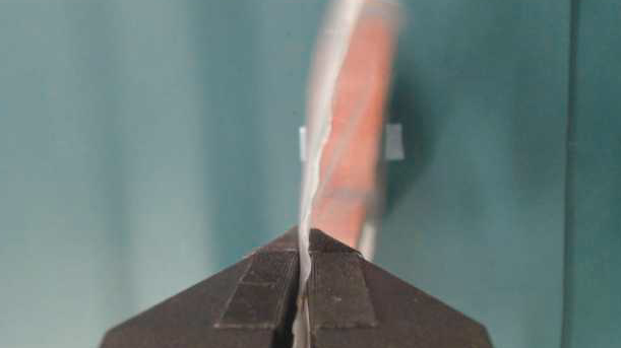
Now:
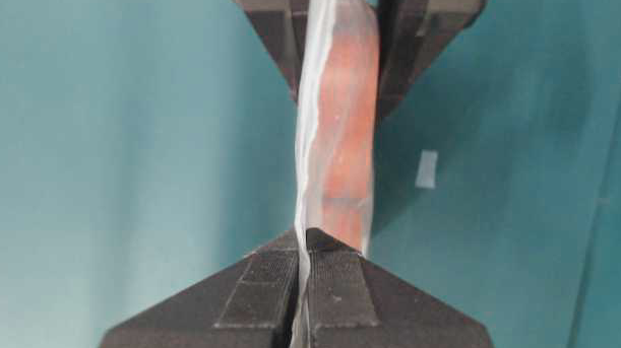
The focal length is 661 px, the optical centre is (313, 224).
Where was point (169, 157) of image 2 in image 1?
[149, 170]
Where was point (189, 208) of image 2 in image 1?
[175, 215]
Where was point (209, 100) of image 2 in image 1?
[177, 110]
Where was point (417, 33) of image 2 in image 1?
moved
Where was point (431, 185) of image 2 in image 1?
[400, 157]
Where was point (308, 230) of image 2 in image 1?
moved
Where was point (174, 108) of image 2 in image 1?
[145, 122]
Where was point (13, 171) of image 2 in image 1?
[10, 206]
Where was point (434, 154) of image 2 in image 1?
[398, 127]
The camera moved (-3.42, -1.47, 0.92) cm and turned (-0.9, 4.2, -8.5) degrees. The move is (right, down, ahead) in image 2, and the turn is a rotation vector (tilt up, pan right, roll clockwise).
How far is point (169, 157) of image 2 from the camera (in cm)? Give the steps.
Match in image 1: (149, 170)
Lens distortion: small
Without the rotation = (149, 170) rotated by (0.9, -4.2, 8.5) degrees = (107, 130)
Shift in x = 107 - 169 = -62 px
Pixels from centre = 107 - 313 = -206 px
Depth = (focal length * move right - pixels from centre * move ahead) / shift = (661 * (-3.42) - (-206) * 0.92) / (-62) = (-2260.62 - (-189.52)) / (-62) = -2071.1 / (-62) = 33.4 cm
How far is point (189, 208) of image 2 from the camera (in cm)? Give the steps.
Match in image 1: (175, 215)
Lens distortion: small
Without the rotation = (175, 215) rotated by (0.9, -4.2, 8.5) degrees = (127, 180)
Shift in x = 127 - 189 = -62 px
Pixels from centre = 127 - 313 = -186 px
Depth = (focal length * move right - pixels from centre * move ahead) / shift = (661 * (-3.42) - (-186) * 0.92) / (-62) = (-2260.62 - (-171.12)) / (-62) = -2089.5 / (-62) = 33.7 cm
